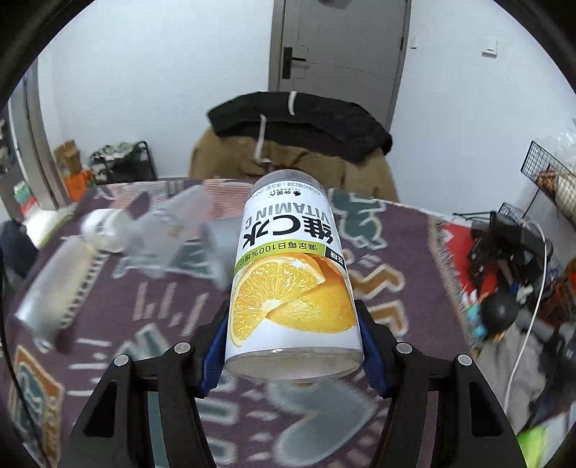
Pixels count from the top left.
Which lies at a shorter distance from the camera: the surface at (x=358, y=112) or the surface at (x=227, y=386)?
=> The surface at (x=227, y=386)
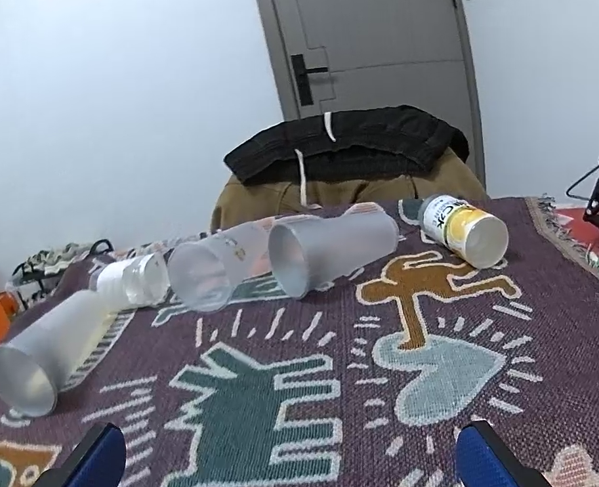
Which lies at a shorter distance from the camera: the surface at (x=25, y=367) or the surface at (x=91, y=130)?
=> The surface at (x=25, y=367)
